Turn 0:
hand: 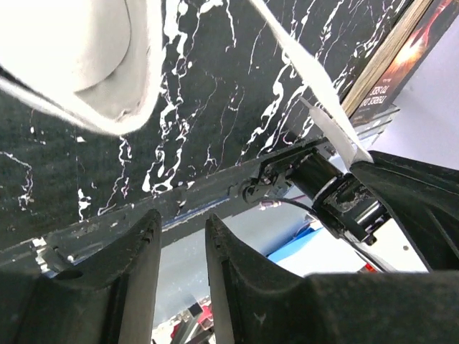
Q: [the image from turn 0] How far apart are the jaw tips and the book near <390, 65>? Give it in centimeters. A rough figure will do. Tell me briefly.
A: Around 43 cm to the book near <390, 65>.
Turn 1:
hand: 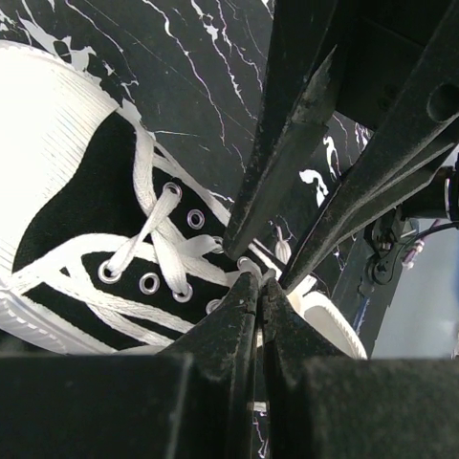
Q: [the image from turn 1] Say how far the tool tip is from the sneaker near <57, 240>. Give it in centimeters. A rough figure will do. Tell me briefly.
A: Around 7 cm, I'd say.
